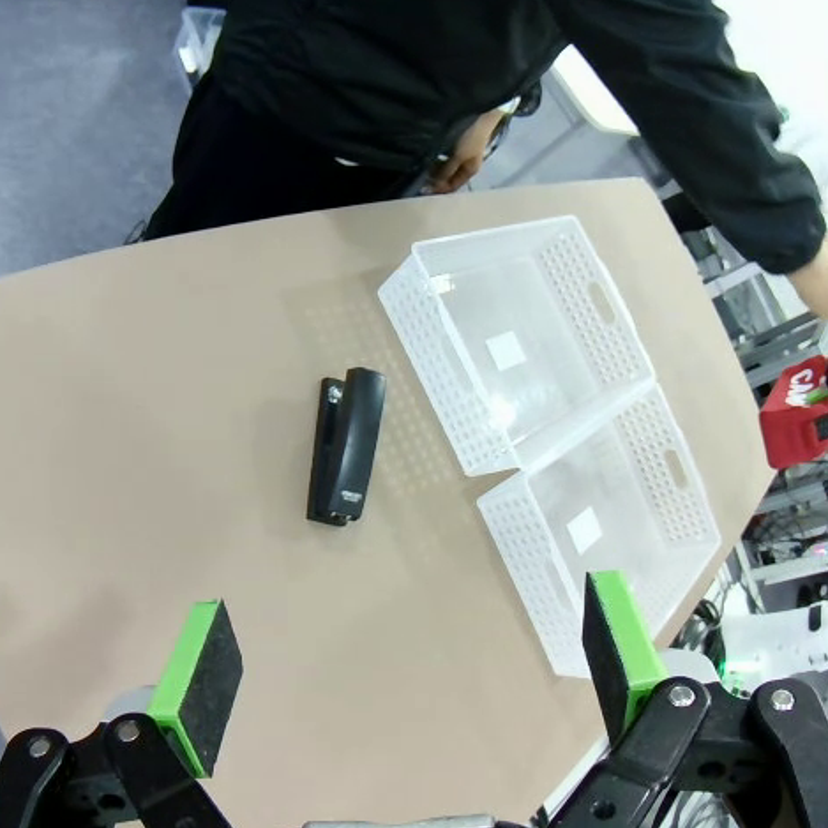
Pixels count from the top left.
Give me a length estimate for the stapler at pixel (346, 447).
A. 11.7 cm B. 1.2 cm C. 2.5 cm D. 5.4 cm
A

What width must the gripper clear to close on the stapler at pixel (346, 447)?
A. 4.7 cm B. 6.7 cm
A

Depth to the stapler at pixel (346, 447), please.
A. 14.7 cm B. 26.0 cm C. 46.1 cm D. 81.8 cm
C

